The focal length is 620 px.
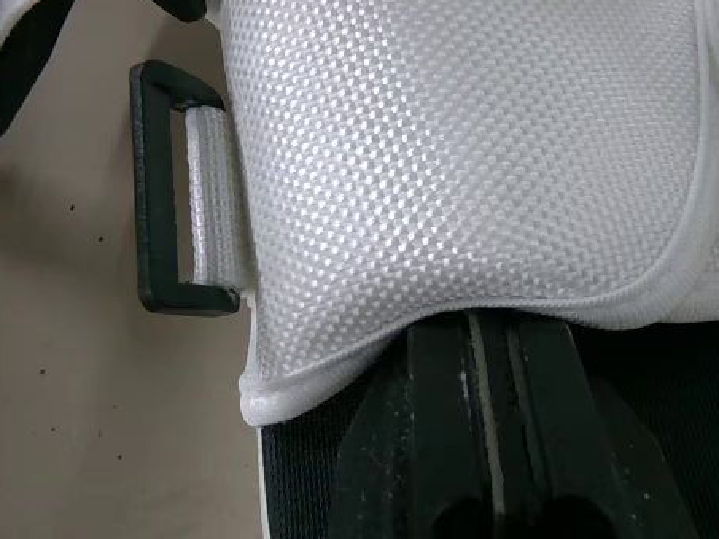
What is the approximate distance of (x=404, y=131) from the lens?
0.077m

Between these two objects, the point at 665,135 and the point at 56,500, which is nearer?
the point at 665,135

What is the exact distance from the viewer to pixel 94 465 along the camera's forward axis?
11.9 centimetres

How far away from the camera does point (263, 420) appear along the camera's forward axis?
0.087 m

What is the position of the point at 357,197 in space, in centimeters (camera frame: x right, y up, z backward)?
(0.0, 0.9, -7.7)

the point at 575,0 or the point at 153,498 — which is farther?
the point at 153,498

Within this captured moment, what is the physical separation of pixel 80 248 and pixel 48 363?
0.025 meters

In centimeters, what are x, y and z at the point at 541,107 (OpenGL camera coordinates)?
(2.4, 2.1, -7.8)

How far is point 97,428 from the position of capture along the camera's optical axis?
12.2 centimetres

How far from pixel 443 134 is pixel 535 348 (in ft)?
0.093

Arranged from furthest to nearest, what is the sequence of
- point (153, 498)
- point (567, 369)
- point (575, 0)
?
point (153, 498), point (575, 0), point (567, 369)

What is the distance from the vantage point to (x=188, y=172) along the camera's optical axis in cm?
9.7

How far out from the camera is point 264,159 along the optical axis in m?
0.088

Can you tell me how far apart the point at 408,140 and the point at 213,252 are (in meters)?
0.033

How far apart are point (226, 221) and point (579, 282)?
0.166 feet

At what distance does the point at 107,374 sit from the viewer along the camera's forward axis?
0.126 meters

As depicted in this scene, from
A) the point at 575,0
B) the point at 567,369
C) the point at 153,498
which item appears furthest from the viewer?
the point at 153,498

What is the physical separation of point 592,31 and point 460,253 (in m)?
0.044

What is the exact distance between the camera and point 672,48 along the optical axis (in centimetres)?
9.1

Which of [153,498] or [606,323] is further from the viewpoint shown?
[153,498]

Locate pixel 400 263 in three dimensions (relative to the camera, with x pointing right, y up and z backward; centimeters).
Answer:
(0.5, 0.1, -7.2)

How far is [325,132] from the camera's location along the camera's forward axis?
0.267 feet

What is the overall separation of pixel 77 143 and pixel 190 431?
7.5 centimetres
